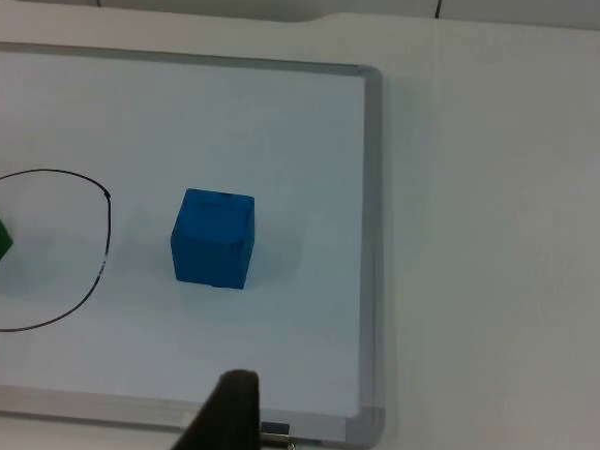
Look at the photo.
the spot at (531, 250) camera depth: 48 centimetres.
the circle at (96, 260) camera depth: 47 centimetres.
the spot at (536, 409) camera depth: 40 centimetres.
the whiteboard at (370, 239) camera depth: 49 centimetres.
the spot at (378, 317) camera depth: 44 centimetres.
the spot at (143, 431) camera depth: 38 centimetres.
